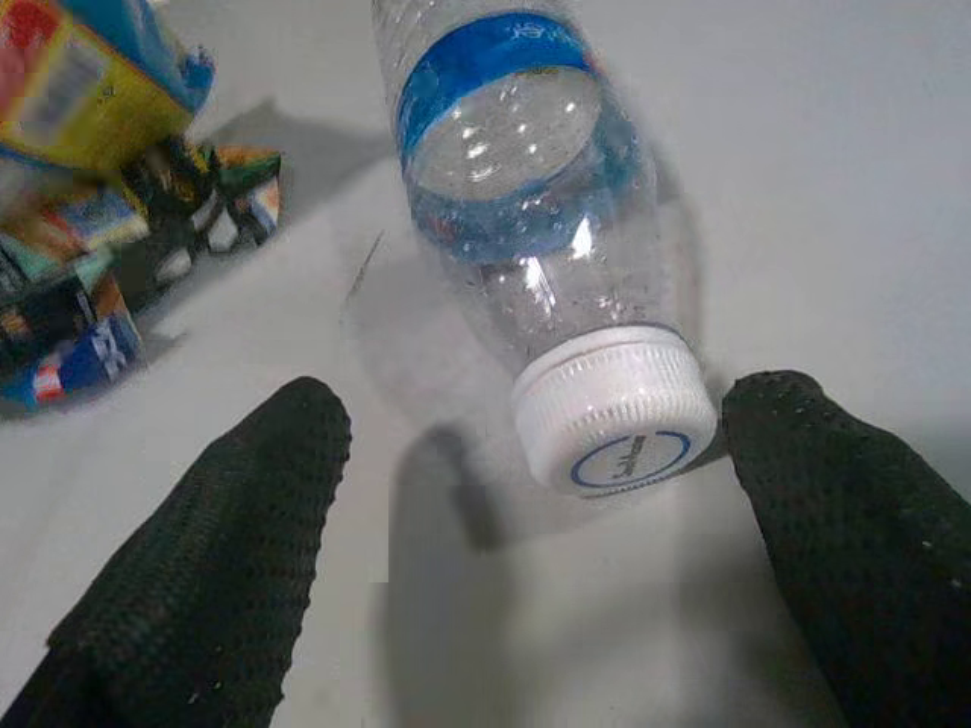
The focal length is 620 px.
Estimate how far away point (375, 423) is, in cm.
13.9
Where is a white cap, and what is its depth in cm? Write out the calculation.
Pixel: (615, 416)
Opposite edges: (521, 442), (700, 380)
Apparent size = sqrt((700 - 521)^2 + (442 - 380)^2) = 189 px
Actual size: about 2.8 cm
Depth = focal length * actual size / apparent size = 620 * 2.8 / 189 = 9.2 cm
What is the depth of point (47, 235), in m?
0.187
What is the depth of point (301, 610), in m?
0.078
